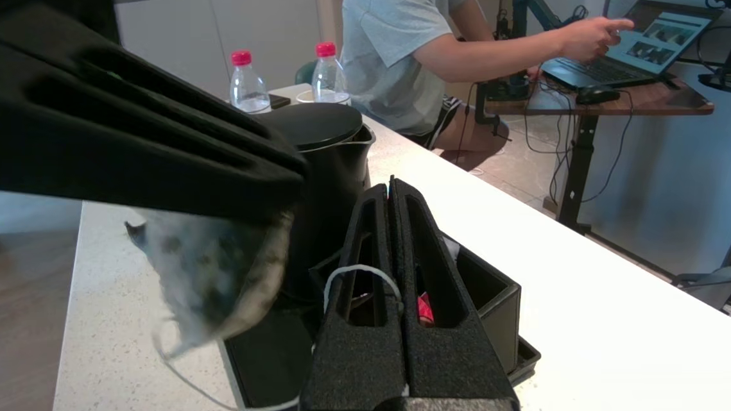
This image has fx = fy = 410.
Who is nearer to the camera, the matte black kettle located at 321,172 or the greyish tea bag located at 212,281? The greyish tea bag
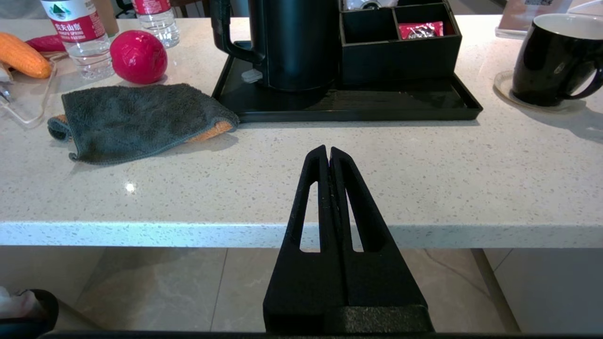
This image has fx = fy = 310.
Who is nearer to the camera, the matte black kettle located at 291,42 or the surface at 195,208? The surface at 195,208
